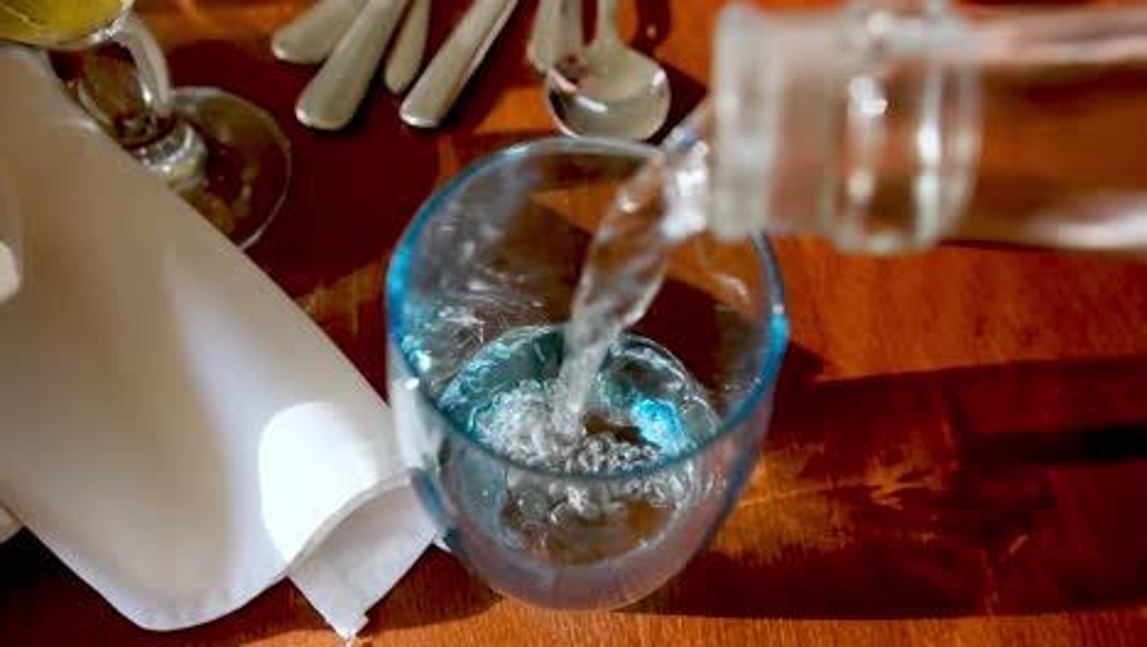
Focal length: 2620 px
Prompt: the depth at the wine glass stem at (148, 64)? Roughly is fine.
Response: 69 centimetres

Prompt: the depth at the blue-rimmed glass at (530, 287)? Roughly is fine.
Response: 66 centimetres

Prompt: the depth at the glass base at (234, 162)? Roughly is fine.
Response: 72 centimetres

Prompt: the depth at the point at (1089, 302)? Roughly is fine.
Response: 68 centimetres

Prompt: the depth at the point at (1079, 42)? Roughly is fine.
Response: 53 centimetres

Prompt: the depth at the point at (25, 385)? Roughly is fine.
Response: 65 centimetres

